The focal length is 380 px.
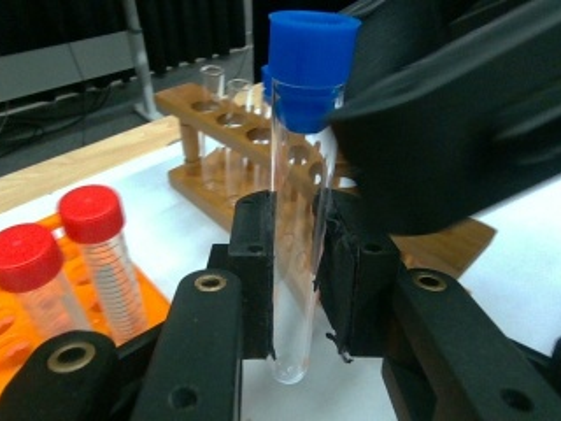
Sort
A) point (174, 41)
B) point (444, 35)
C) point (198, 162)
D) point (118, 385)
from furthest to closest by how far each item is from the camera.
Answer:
1. point (174, 41)
2. point (198, 162)
3. point (444, 35)
4. point (118, 385)

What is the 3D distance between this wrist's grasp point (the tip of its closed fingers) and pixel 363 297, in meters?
0.040

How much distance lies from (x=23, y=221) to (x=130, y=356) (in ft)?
0.956

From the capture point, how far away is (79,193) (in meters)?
0.129

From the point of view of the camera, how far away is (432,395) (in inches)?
2.61

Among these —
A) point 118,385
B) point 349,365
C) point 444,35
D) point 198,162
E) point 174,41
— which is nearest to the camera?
point 118,385

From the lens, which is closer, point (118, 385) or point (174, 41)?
point (118, 385)

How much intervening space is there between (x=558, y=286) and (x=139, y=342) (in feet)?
0.939

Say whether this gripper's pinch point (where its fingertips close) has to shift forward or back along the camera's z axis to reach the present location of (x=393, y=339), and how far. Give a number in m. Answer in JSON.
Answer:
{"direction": "back", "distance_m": 0.037}

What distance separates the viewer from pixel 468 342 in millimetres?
57

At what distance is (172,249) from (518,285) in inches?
9.41

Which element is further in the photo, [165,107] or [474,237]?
[165,107]

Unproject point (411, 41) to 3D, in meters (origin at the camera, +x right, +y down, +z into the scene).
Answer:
(0.034, -0.044, 0.101)

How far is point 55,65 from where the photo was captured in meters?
1.418

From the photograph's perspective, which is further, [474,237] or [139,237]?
[139,237]

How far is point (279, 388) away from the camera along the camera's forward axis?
0.200m

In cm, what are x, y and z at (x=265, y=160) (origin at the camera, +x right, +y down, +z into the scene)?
(-0.9, -2.8, 21.7)

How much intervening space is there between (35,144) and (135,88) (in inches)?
26.16

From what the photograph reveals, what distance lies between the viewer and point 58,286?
11.9cm

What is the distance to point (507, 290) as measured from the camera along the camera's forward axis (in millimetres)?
257

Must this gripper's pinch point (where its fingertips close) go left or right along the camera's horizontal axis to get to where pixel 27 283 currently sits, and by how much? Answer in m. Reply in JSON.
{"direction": "left", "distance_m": 0.080}

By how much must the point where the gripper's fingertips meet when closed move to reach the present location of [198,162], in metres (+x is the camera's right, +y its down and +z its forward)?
(-0.074, -0.049, 0.212)

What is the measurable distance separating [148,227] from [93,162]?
158 mm

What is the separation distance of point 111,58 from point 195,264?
1597 millimetres

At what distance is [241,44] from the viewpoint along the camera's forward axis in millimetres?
2555

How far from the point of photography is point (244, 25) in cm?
251.7

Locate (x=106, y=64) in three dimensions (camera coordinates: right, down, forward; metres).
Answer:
(-0.731, -0.613, 1.553)
